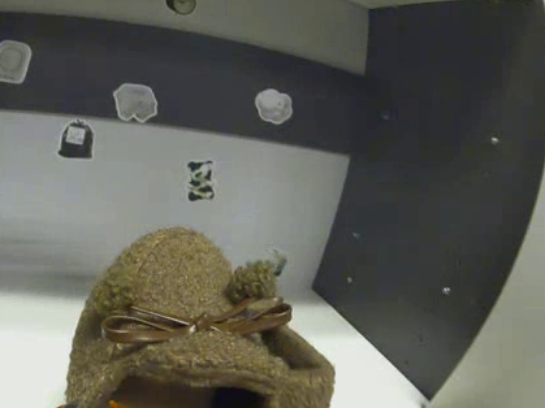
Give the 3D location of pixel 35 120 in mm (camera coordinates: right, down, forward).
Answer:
(-229, -100, 357)

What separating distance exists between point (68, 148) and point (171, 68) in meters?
0.146

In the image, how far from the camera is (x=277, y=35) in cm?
44.6

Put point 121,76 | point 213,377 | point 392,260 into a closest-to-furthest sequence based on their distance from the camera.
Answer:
point 213,377
point 121,76
point 392,260

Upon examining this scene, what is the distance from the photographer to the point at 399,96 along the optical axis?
47.1 centimetres

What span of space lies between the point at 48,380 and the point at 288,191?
1.190 feet

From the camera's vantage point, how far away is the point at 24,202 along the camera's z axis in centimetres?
37.9

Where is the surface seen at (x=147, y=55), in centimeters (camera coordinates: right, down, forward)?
(-11.5, -17.4, 38.8)

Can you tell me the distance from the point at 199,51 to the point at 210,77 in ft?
0.110

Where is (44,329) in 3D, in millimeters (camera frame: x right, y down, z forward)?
(-199, 134, 320)

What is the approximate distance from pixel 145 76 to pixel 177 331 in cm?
34.0

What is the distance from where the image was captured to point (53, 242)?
410 mm

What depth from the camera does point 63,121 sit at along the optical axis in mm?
371

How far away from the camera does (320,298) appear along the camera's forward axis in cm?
56.5

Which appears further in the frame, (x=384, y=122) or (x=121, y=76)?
(x=384, y=122)

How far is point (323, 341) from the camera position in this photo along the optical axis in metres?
0.441

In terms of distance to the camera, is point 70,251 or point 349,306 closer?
point 70,251

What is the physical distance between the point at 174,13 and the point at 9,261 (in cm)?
36.6

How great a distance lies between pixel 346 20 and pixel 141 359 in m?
0.500

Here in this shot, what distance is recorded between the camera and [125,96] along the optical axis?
393mm

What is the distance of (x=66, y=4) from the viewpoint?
33.2cm

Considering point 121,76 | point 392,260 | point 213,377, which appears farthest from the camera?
point 392,260
